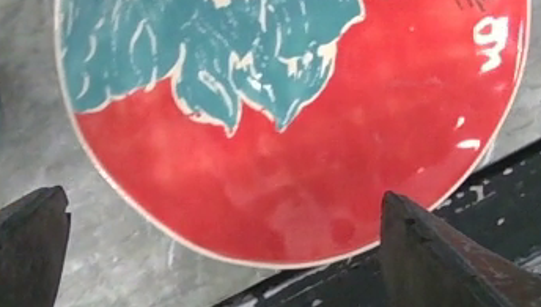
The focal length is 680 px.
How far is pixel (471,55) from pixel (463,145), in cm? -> Approximately 4.3 centimetres
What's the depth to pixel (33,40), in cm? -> Approximately 28.9 centimetres
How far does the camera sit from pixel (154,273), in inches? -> Approximately 13.3 inches
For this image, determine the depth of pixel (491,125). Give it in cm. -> Approximately 33.0 centimetres
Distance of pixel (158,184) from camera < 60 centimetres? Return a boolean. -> True
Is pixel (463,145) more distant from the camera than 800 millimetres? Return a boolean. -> False
